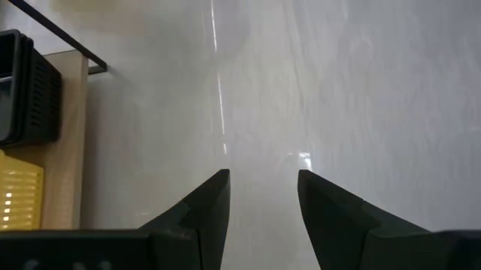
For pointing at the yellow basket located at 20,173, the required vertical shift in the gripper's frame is down.
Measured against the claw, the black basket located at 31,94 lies left.
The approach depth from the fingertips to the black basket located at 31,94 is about 143 mm.
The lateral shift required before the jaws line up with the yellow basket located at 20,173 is 233 mm left.
